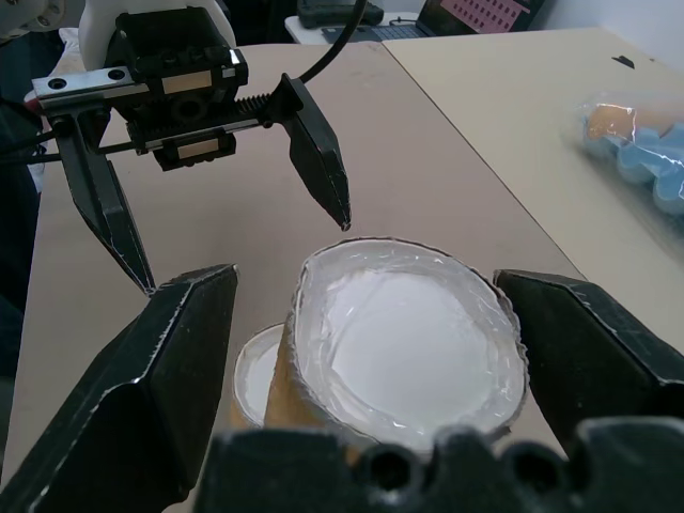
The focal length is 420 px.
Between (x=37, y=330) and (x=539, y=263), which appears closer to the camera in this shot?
(x=37, y=330)

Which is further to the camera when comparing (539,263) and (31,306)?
(539,263)

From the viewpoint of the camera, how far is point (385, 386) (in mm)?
80

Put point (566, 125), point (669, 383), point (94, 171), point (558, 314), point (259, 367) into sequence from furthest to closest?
point (566, 125), point (259, 367), point (94, 171), point (558, 314), point (669, 383)

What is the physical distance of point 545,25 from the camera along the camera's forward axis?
771 millimetres

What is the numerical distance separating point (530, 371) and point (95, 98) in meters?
0.165

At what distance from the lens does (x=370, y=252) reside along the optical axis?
103mm

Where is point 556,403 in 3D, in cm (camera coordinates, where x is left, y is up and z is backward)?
(-4.3, -2.9, -8.1)

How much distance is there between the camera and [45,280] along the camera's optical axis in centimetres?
27.4

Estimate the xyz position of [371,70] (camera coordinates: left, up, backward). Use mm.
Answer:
(-44, 236, -540)

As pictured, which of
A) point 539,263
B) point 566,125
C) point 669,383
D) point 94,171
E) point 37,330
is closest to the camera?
point 669,383

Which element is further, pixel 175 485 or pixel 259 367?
pixel 259 367

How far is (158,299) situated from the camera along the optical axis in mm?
71

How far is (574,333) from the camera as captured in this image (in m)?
0.075

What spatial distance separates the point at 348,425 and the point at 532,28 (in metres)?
0.936

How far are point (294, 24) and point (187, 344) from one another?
44.11 inches

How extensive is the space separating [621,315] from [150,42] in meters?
0.171

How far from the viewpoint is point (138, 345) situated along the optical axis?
2.40 inches

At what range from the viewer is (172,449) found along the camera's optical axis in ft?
0.205

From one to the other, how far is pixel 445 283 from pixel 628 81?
69.1cm

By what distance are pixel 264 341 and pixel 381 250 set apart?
98mm

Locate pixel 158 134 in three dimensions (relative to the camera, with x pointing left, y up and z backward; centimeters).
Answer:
(7.6, 5.1, -17.8)

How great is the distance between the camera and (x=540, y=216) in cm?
37.6
